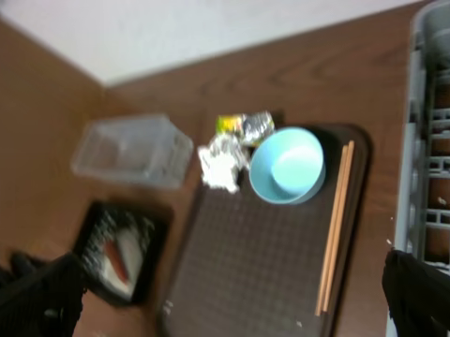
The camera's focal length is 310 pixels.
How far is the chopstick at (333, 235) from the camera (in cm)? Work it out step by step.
Real span ~ 23.9 cm
Edge pixels: (321, 311), (349, 142)
Span in the image = sqrt((349 - 321)**2 + (311 - 142)**2) = 171 px
Depth = focal length * real span / span in the image = 310 * 23.9 / 171 = 43.3 cm
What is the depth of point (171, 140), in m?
0.611
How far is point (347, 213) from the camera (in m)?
0.415
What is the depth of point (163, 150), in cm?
59.5
